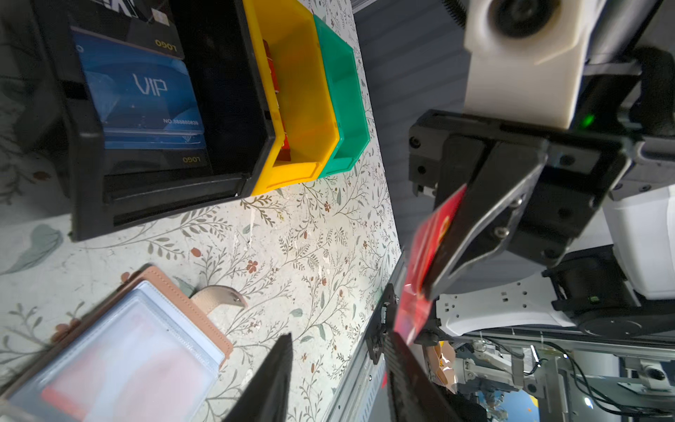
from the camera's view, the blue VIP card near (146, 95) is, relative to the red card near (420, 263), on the left.
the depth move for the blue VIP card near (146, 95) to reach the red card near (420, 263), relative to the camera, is closer
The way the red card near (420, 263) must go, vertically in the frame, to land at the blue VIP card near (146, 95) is up.
